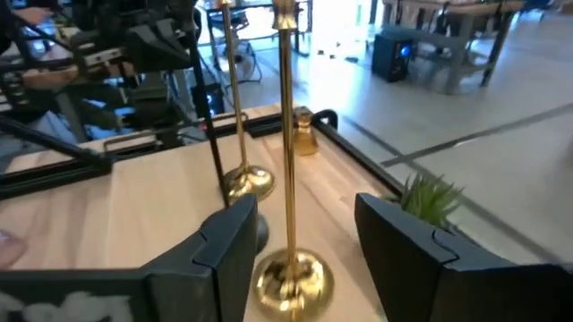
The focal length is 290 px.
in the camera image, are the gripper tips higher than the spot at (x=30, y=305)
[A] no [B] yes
B
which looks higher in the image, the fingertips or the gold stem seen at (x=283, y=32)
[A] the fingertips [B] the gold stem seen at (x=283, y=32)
B
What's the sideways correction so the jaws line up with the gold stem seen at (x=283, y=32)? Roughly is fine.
12mm left.
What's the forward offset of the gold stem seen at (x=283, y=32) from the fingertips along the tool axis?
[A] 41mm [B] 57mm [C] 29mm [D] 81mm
B
